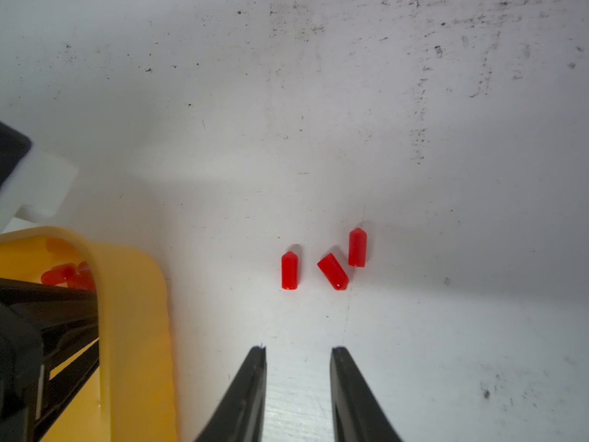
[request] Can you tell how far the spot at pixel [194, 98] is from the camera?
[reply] 21.4 cm
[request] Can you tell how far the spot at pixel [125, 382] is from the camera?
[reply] 14.1 cm
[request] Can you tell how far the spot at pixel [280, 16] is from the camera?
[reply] 20.8 cm
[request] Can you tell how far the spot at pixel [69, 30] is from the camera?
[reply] 25.2 cm
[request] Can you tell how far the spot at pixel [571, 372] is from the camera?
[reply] 14.5 cm
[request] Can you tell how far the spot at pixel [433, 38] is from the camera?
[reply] 18.2 cm
